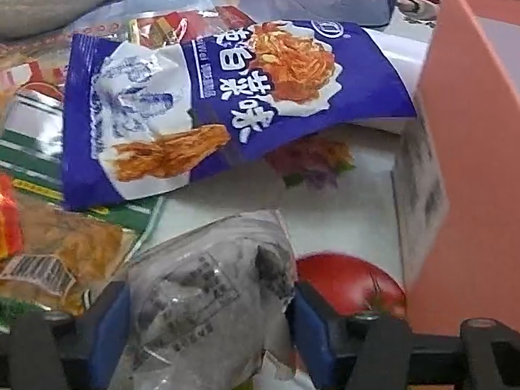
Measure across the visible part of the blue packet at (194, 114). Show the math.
True span ≈ 18.1 cm
Opposite edges: (64, 123), (411, 101)
Span in pixels = √((411 − 64)² + (123 − 101)²) = 348 px
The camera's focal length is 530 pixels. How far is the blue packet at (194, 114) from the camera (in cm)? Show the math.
Distance from the camera = focal length × true span ÷ span in pixels = 530 × 18.1 ÷ 348 = 27.6 cm
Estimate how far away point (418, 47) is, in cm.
28.0
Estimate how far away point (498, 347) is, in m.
0.079
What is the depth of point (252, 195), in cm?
27.1
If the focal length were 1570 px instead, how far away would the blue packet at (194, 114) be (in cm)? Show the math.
Distance from the camera = focal length × true span ÷ span in pixels = 1570 × 18.1 ÷ 348 = 81.7 cm
